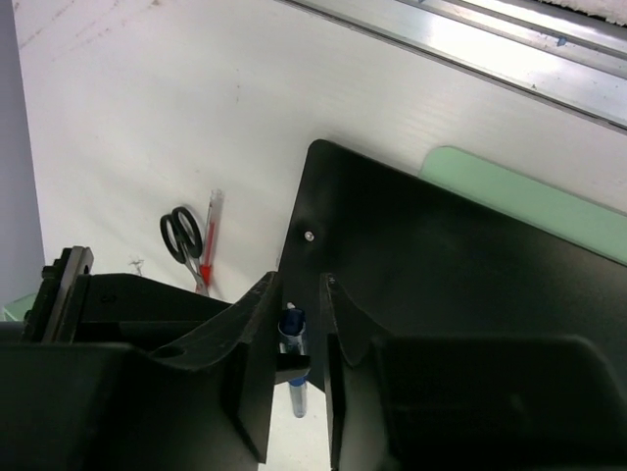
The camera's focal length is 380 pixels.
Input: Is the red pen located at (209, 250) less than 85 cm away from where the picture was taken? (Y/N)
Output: Y
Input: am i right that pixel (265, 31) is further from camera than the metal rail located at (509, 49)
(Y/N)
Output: Y
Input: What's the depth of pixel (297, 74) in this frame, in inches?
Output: Close to 10.3 in.
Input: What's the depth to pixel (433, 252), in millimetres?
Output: Its depth is about 252 mm.
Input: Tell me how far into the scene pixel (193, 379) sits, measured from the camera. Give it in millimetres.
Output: Approximately 50 mm.
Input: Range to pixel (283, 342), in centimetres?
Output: Depth: 13.8 cm.
